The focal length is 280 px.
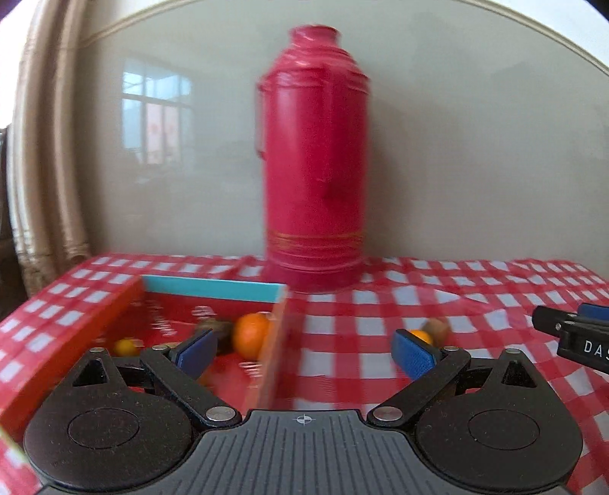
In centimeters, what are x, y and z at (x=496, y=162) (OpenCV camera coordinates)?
(35.9, -18.7, 41.8)

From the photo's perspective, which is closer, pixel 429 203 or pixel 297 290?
pixel 297 290

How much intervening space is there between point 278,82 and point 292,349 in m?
0.301

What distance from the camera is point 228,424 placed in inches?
2.27

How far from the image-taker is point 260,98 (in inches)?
13.09

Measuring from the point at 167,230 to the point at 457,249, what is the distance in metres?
0.570

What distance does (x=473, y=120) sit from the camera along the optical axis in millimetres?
397

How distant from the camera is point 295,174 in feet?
1.062

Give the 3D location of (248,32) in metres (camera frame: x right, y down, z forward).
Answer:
(-0.099, -0.411, 0.377)

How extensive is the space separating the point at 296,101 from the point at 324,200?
0.122m

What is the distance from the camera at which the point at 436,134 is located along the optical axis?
418mm

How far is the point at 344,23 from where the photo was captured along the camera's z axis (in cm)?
36.0

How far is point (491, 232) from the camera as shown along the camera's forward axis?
1.525 ft

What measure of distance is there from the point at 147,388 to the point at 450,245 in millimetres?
525

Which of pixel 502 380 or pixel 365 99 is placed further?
pixel 365 99

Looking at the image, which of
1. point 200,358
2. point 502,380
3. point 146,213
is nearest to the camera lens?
point 502,380

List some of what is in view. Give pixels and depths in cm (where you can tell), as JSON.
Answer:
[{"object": "small yellow-orange fruit", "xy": [126, 346], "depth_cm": 22.6}, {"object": "red-and-white checked table", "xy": [381, 316], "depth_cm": 31.8}, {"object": "tall red thermos", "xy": [316, 159], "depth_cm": 30.8}, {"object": "red box", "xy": [275, 343], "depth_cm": 20.3}, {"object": "small orange fruit", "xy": [422, 336]}, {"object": "brown kiwi", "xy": [216, 330]}]

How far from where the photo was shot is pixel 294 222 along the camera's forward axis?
347 millimetres
